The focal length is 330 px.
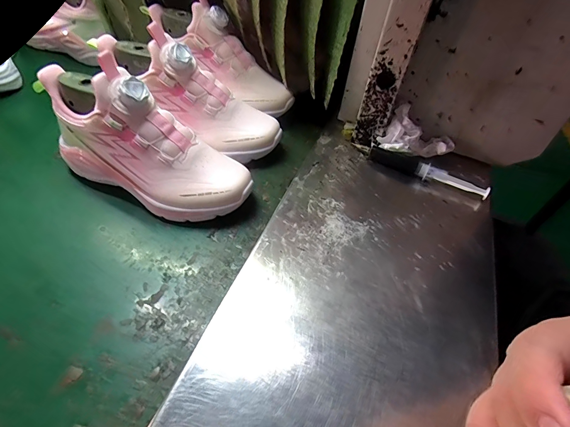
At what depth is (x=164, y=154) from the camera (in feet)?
1.18

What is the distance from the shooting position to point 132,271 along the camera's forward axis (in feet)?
1.10

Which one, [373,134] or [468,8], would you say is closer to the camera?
[468,8]

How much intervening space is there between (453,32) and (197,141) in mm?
316

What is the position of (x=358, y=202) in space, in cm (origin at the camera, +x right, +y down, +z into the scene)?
(8.7, -1.4, 39.0)

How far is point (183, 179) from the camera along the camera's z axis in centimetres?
36.5

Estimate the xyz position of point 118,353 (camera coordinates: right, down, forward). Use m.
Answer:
(-0.144, 0.121, 0.284)

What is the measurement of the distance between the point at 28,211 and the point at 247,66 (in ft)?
1.13

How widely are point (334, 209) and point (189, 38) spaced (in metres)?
0.34

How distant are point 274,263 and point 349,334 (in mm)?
94

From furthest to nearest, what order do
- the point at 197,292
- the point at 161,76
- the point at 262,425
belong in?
the point at 161,76 > the point at 197,292 > the point at 262,425

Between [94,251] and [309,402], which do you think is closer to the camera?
[309,402]

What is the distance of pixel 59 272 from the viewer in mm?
330

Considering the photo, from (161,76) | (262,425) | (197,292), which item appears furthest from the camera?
(161,76)

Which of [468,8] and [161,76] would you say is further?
[161,76]

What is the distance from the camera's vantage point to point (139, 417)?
0.26m

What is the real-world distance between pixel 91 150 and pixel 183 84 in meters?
0.14

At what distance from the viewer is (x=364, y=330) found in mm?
285

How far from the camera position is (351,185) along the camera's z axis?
1.342 feet

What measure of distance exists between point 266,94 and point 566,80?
370mm

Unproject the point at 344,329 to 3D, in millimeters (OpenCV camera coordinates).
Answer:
(51, 100, 284)

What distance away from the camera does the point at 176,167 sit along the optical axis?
36.4 centimetres

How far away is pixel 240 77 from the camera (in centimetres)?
50.1
